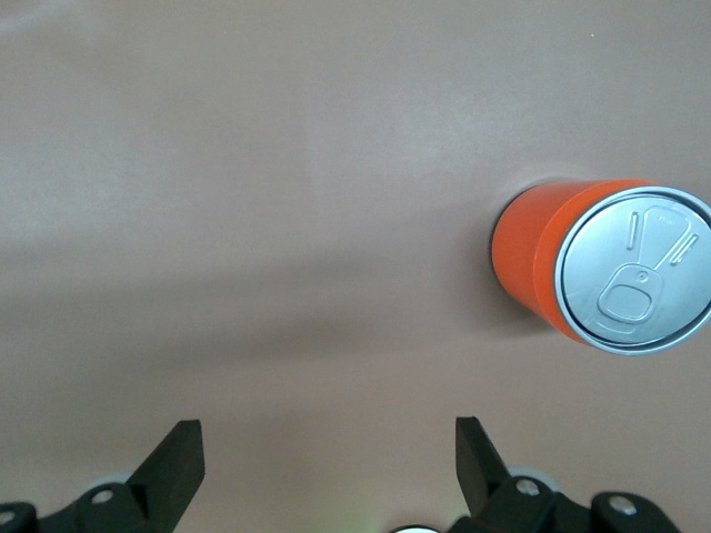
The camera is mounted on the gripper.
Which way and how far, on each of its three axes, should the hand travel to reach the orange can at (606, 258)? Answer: Right: 25.2 cm, then up: 4.0 cm, then forward: 25.3 cm
